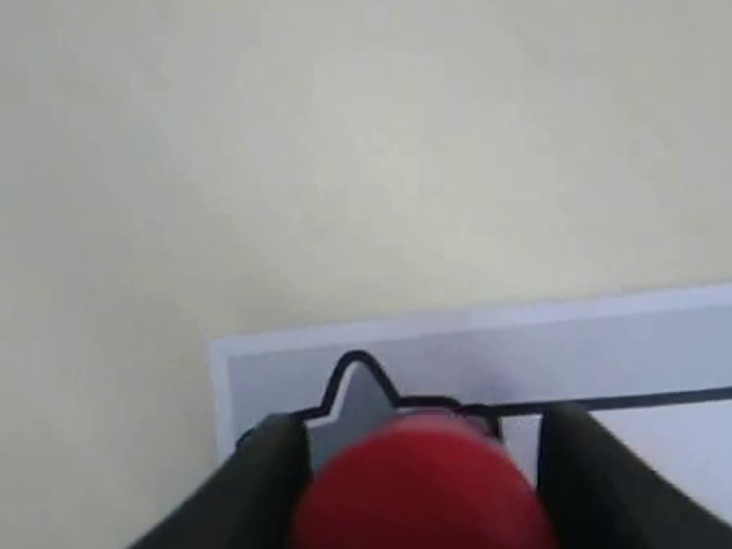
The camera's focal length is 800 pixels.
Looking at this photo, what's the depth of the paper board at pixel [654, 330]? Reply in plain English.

15.9 cm.

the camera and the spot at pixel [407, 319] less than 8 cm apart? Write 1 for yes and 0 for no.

0

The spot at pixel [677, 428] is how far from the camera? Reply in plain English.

Approximately 15.6 cm.

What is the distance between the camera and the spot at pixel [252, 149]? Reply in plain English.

Looks like 17.4 cm.

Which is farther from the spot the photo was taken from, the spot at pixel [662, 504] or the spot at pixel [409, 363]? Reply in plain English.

The spot at pixel [409, 363] is the farther one.

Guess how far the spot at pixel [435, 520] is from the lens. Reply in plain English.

Somewhere near 9.5 cm.

